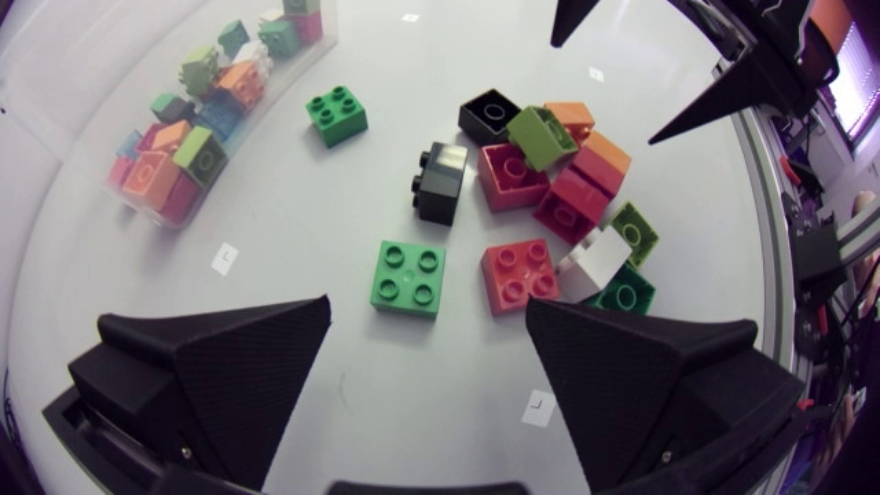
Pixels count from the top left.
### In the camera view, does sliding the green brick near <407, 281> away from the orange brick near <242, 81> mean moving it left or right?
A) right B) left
A

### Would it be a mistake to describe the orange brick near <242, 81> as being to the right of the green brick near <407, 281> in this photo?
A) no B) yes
B

